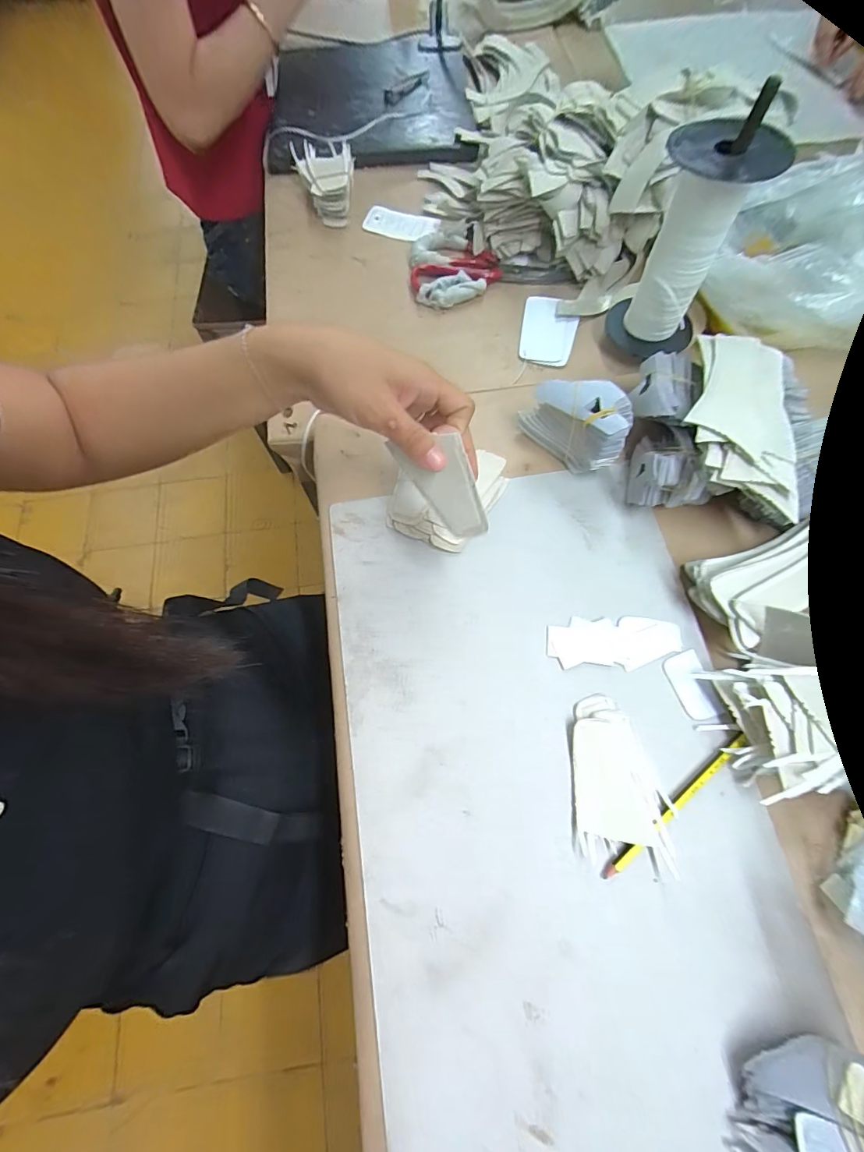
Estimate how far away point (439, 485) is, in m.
0.315
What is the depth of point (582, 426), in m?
0.385
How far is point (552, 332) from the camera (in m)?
0.538
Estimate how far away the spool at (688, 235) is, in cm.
44.3
